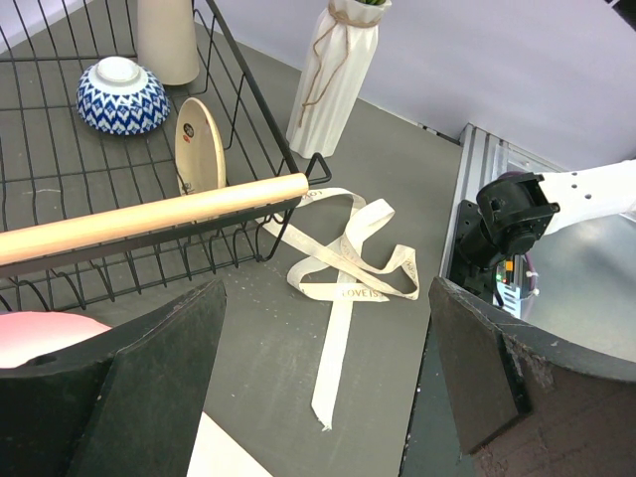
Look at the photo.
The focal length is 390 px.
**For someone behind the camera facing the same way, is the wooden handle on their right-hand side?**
No.

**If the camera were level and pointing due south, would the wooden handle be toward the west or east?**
East.

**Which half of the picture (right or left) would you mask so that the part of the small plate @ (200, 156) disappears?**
Left.

